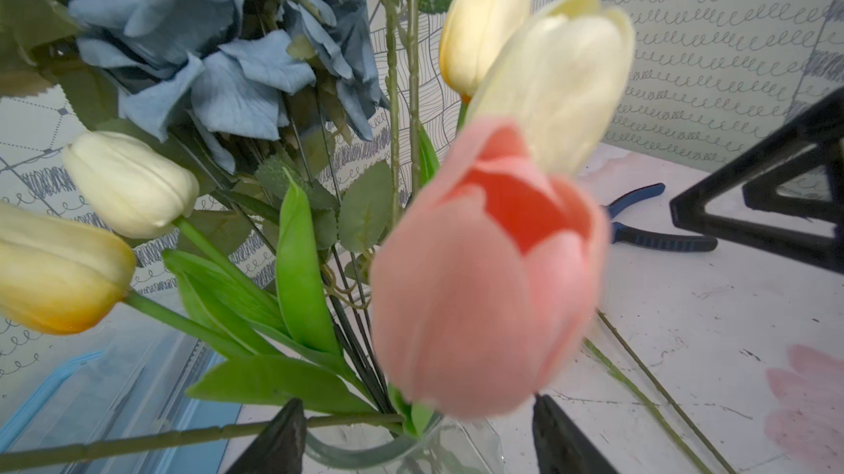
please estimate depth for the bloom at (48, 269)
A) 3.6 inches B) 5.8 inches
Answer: A
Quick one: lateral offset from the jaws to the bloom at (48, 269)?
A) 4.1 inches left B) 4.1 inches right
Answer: A
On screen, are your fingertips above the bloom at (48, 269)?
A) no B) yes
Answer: A
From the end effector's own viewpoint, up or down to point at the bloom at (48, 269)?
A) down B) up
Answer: B
